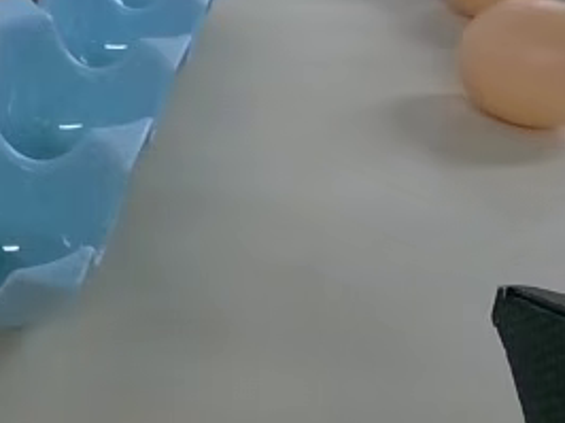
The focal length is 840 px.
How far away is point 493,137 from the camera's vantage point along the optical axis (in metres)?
0.263

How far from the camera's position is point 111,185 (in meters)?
0.162

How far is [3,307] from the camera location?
0.141m

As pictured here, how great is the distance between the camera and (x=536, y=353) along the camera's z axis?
0.320 feet

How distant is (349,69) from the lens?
288mm

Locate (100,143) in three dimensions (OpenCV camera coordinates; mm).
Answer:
(-37, -14, 166)

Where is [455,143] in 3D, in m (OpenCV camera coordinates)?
(0.049, -0.020, 0.255)

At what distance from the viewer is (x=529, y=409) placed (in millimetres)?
100

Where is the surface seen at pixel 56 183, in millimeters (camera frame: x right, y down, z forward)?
(-47, -6, 169)

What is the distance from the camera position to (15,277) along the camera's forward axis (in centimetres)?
13.4

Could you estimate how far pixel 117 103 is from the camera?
0.199 meters

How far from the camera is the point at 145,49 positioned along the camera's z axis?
0.203 m
